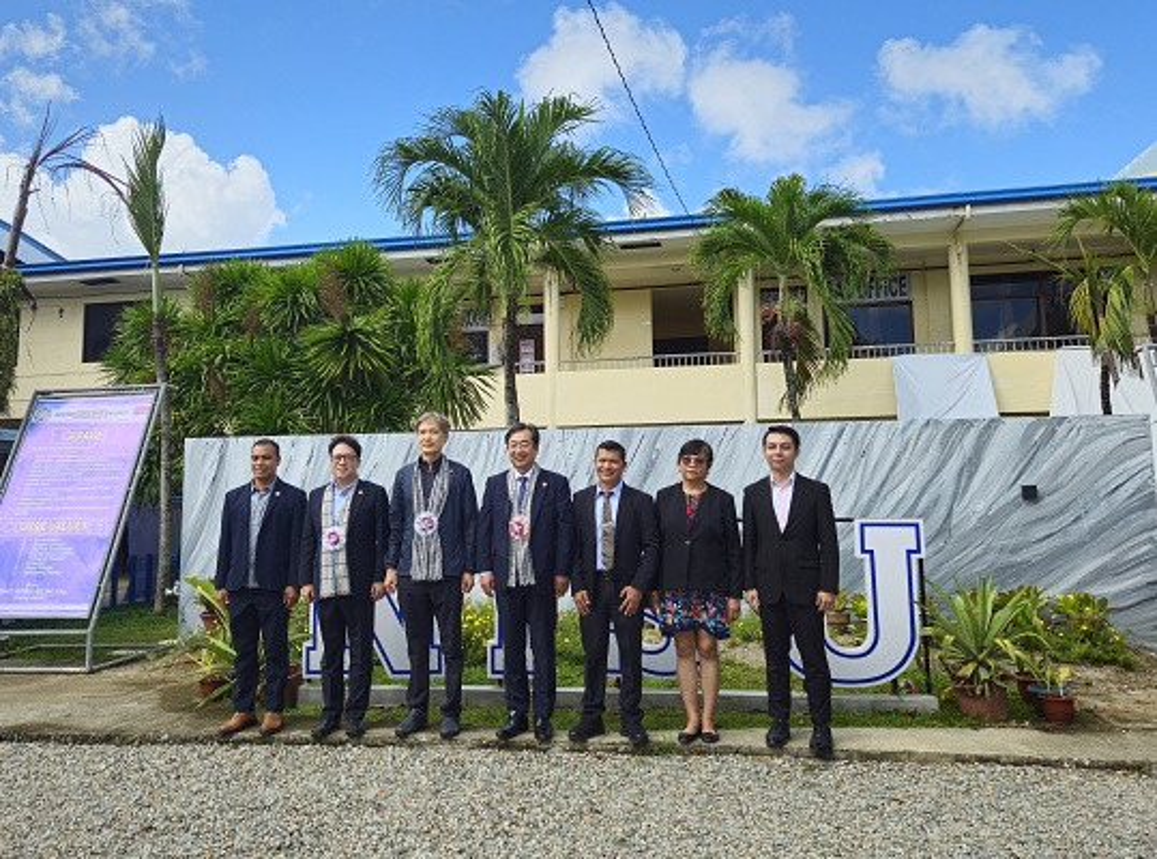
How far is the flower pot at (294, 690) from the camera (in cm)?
562.9
